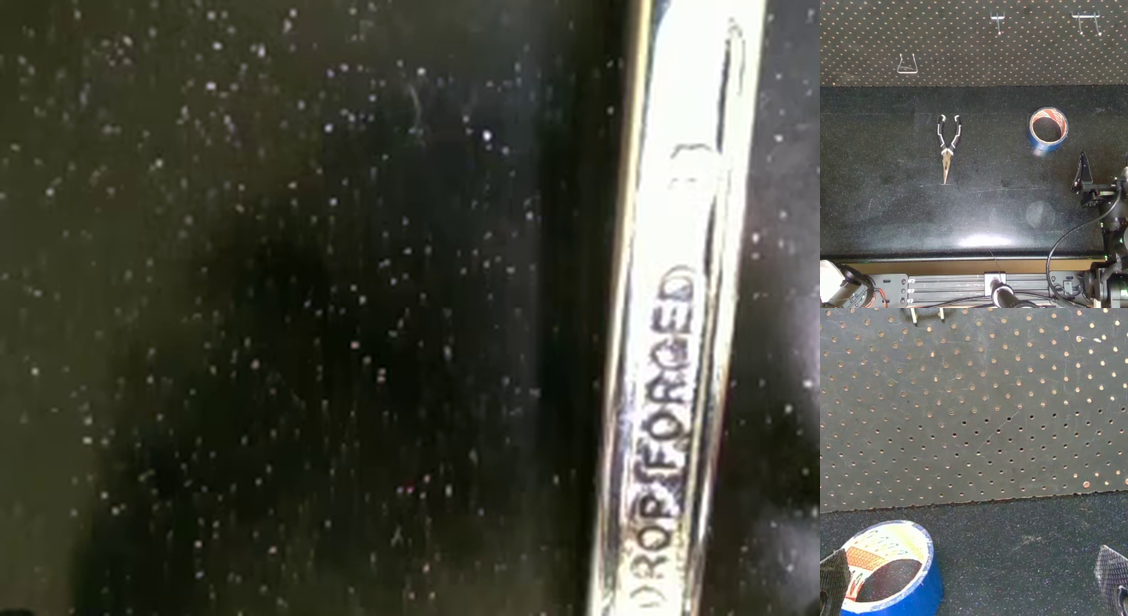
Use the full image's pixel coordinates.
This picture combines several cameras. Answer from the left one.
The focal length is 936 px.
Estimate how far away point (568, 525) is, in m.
0.103
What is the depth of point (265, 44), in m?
0.093
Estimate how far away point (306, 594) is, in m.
0.104
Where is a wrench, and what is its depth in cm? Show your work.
Position in the image: (665, 378)
Opposite edges: (612, 314), (733, 323)
Size in pixels = √((733 − 612)² + (323 − 314)²) = 121 px
True size ≈ 1.3 cm
Distance = focal length × true size ÷ size in pixels = 936 × 1.3 ÷ 121 = 10.1 cm
